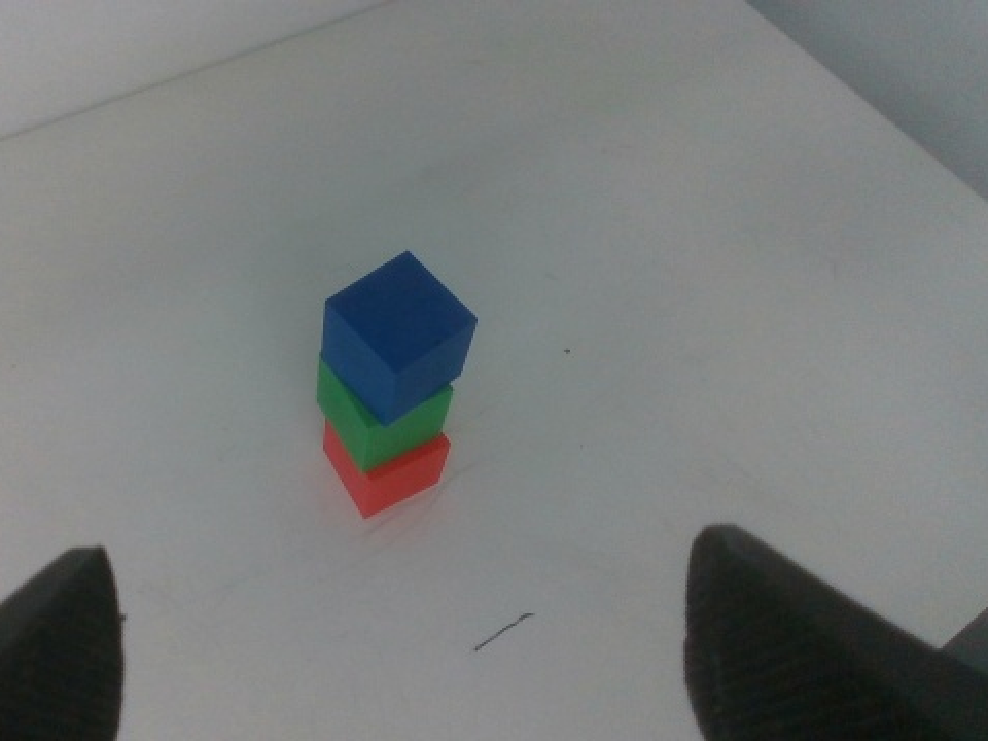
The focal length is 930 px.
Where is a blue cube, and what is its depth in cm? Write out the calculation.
Position in the image: (396, 336)
Edge pixels: (357, 282), (438, 389)
Size in pixels = √((438 − 357)² + (389 − 282)²) = 134 px
Real size ≈ 6.2 cm
Depth = focal length × real size / size in pixels = 930 × 6.2 / 134 = 43.0 cm
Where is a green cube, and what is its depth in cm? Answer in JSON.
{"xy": [373, 441], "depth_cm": 44.8}
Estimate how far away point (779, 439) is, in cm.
57.1
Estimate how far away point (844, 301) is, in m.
0.631
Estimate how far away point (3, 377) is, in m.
0.563
